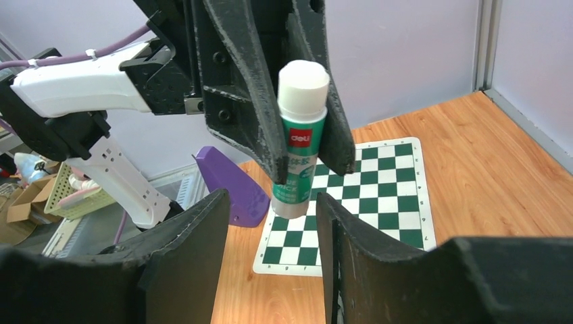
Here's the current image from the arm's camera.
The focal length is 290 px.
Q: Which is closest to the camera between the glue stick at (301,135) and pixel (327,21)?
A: glue stick at (301,135)
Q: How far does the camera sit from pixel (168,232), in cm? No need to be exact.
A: 9
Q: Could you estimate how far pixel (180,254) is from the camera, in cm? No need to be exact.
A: 8
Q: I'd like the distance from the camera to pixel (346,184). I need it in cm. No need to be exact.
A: 64
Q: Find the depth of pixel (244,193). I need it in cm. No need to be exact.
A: 64
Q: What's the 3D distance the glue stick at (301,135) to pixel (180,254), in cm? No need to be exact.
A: 6
